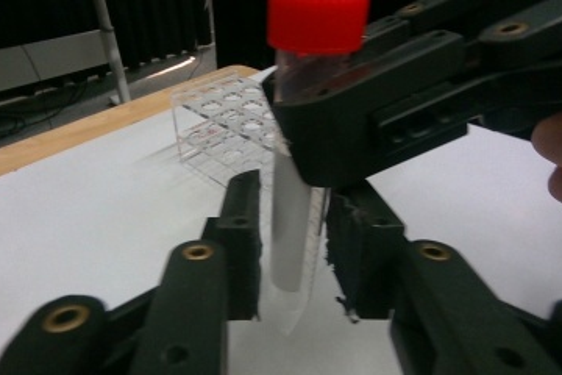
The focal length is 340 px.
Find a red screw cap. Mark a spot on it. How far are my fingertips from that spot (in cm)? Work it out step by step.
Where the fingertips would meet: pixel (292, 210), depth ≈ 11.4 cm
Red screw cap: pixel (316, 27), depth ≈ 6.9 cm
Forward = object depth − fingertip depth = 6.9 − 11.4 = -4.5 cm
Right of the fingertips ≈ 0.1 cm
Down from the fingertips ≈ -4.0 cm
Straight-line distance = √(forward² + right² + down²) = √((-4.5)² + 0.1² + (-4.0)²) = 6.0 cm
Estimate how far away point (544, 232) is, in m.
0.272
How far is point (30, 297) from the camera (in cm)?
22.1
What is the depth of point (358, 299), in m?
0.079
